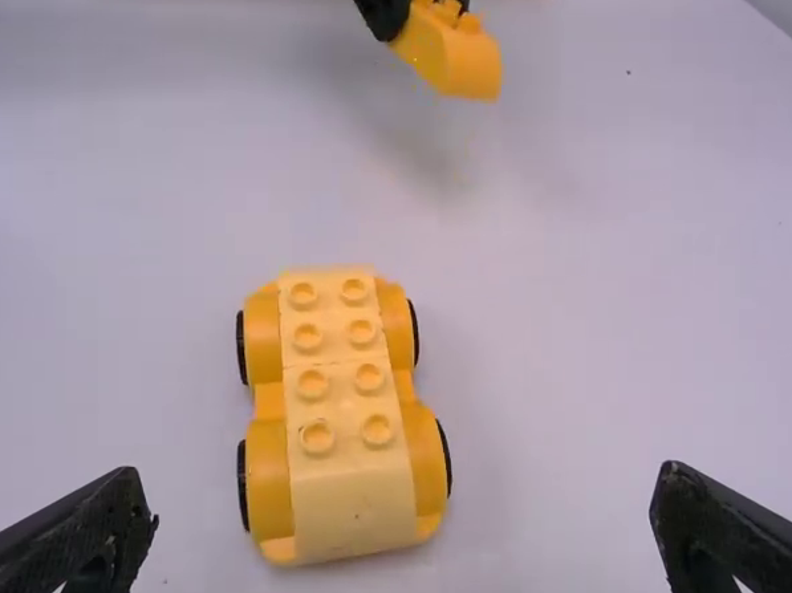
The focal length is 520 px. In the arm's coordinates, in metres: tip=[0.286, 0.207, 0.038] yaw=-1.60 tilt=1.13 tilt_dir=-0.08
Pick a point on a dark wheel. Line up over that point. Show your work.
Dark wheel: pixel (240, 450)
Spot straight below the gripper: (370, 579)
Offset right in the image ~ -0.041 m
Offset up in the image ~ 0.029 m
Image right, in the arm's axes = (cos(yaw), sin(yaw)) = (cos(-1.60), sin(-1.60)) = (-0.029, -1.000)
Image up, in the arm's axes = (-sin(yaw), cos(yaw)) = (1.000, -0.029)
Move = offset right * image right + offset up * image up = -0.041 * (-0.029, -1.000) + 0.029 * (1.000, -0.029) = (0.030, 0.040) m
Goal = tip + move = (0.286, 0.207) + (0.030, 0.040) = (0.316, 0.247) m
Distance to move = sqrt(0.030**2 + 0.040**2) = 0.050 m
Lined up to begin with (within 0.02 m)? 0.050 >= 0.02, so no
